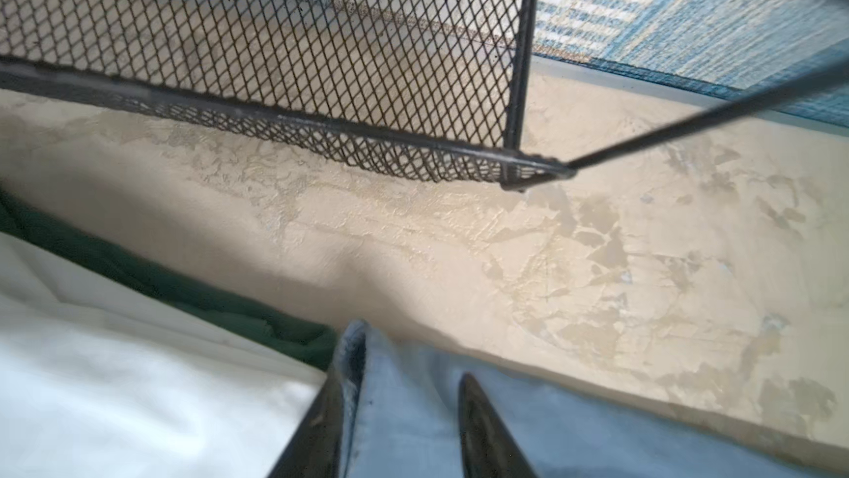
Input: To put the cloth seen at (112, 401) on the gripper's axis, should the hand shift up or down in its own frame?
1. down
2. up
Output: 1
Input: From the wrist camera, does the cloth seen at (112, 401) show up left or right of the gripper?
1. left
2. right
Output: 1
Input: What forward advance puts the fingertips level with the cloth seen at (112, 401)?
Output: 1.8 centimetres
